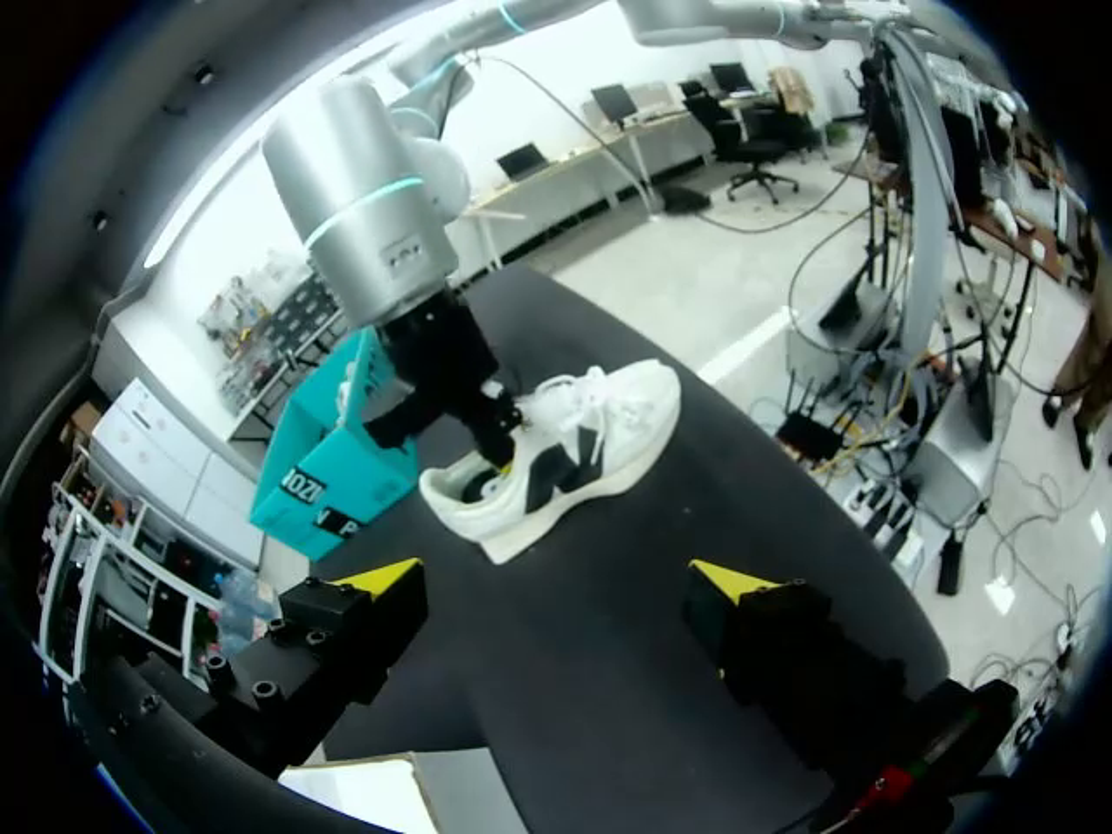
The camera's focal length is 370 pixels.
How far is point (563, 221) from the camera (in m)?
3.098
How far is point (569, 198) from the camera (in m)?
2.973
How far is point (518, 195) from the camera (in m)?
2.799
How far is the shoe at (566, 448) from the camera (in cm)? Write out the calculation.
Physical size ≈ 27.7 cm
Edges: (449, 527), (676, 376)
Apparent size = sqrt((676 - 449)^2 + (527 - 376)^2) = 273 px
Distance from the camera = focal length * physical size / apparent size = 370 * 27.7 / 273 = 37.5 cm
